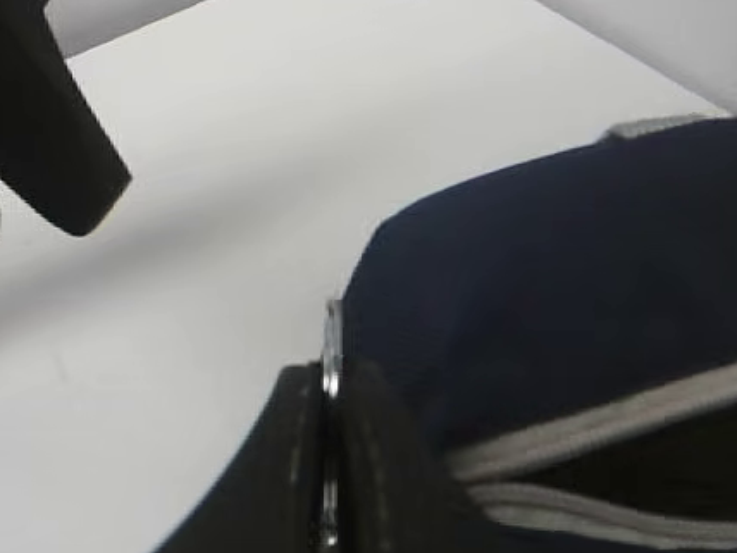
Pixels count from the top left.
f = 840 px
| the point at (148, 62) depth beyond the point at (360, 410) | 61.0 cm. |
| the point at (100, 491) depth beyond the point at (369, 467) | 33.5 cm. |
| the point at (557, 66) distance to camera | 61.9 cm. |
